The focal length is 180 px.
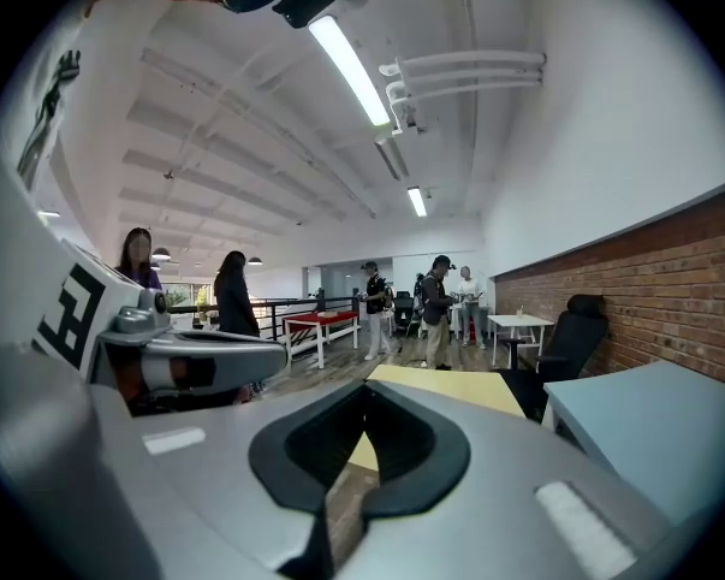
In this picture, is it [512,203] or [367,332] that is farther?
[367,332]

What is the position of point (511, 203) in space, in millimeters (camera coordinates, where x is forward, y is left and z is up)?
(2072, -2205, 1286)

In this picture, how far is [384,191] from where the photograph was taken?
13.183 ft

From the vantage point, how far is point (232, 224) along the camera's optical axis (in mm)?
5447

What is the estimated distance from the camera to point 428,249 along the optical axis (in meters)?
4.748

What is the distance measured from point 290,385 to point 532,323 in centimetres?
299.2

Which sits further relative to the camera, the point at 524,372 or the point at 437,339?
the point at 437,339

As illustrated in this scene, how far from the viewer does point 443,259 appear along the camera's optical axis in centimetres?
222.5

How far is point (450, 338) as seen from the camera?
13.170ft

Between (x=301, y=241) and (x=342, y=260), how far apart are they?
2004mm

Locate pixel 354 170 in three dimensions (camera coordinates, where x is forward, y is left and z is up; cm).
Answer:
(323.7, 17.6, 239.5)

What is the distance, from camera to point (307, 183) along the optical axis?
378.7cm

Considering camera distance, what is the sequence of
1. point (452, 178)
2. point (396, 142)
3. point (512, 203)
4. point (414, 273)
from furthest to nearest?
point (414, 273), point (452, 178), point (512, 203), point (396, 142)

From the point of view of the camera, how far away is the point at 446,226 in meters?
4.531

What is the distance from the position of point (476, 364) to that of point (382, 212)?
15.073ft

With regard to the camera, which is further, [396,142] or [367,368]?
[367,368]

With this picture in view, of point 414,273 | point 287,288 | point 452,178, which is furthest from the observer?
point 287,288

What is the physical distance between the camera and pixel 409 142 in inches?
66.91

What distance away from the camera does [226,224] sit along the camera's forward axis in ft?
17.734

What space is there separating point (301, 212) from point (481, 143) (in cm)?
514.4

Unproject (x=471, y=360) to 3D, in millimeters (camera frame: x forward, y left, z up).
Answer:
(2575, -1790, -1154)

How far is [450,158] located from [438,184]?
580mm

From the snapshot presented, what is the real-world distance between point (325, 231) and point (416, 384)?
6.064 metres
